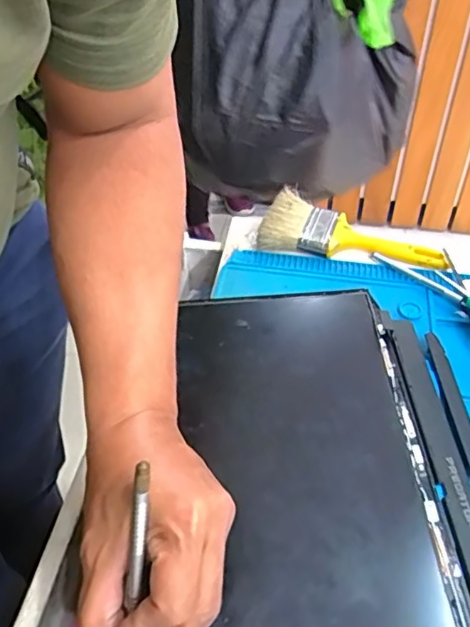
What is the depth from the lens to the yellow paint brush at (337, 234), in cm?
66.2
